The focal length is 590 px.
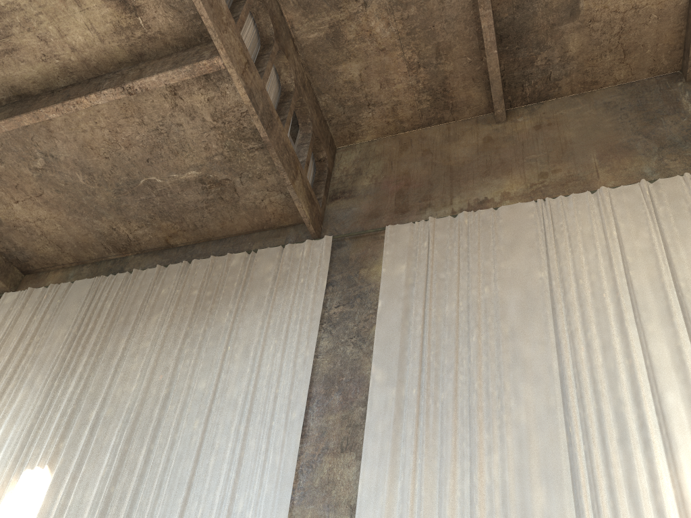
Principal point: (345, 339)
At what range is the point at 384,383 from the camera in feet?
27.3

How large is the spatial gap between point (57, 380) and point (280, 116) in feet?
20.0

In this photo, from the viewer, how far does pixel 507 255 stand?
29.4ft

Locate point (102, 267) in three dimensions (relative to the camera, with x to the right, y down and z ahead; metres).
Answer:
(-5.18, -1.53, 12.63)

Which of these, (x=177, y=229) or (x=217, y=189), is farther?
(x=177, y=229)

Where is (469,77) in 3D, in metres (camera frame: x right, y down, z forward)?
(2.28, -4.83, 10.92)

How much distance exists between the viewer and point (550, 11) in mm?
9869

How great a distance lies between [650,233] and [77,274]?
11.0m

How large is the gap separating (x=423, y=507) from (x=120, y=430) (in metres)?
5.08

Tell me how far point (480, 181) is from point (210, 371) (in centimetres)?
567

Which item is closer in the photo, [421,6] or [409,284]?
[409,284]

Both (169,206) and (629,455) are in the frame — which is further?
(169,206)

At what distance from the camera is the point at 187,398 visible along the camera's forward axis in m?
9.36

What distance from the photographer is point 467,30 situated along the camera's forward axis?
10252mm

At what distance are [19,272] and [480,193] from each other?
1021 centimetres

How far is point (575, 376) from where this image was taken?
7.44m

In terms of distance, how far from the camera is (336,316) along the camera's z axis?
9578 millimetres

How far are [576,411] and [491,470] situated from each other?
1.27 metres

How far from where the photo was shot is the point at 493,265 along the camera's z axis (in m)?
8.97

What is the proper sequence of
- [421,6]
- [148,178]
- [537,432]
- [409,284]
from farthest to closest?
1. [148,178]
2. [421,6]
3. [409,284]
4. [537,432]

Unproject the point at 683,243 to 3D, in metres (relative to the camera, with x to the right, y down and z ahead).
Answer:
(4.61, -1.31, 8.09)

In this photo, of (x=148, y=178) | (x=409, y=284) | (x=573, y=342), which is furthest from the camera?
(x=148, y=178)

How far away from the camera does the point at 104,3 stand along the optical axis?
831cm
